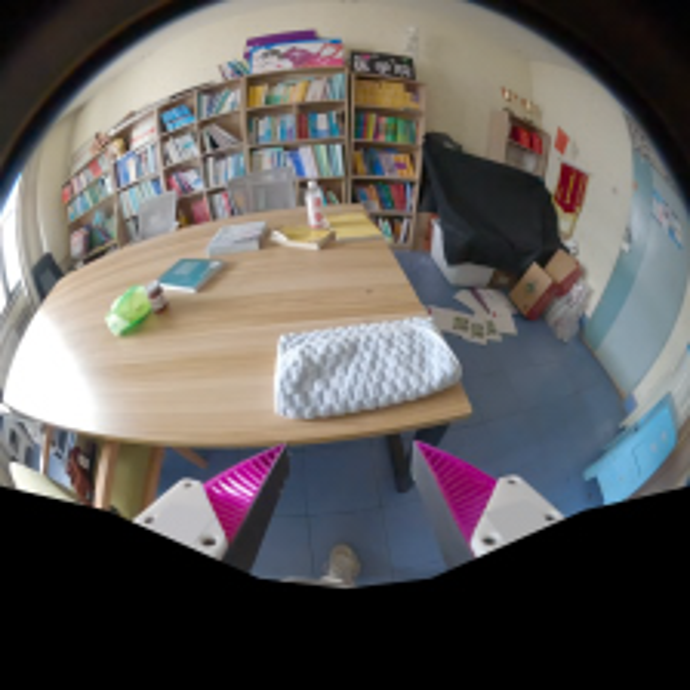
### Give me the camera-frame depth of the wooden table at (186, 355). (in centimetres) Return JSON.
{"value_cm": 56.6}

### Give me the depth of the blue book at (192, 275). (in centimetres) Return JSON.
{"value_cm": 78.7}

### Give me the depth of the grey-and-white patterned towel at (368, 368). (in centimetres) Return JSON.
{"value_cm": 49.9}

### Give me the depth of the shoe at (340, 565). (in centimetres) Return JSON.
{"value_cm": 66.6}

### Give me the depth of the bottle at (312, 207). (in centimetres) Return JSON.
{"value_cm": 93.9}

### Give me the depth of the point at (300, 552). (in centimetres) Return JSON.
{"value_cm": 81.4}

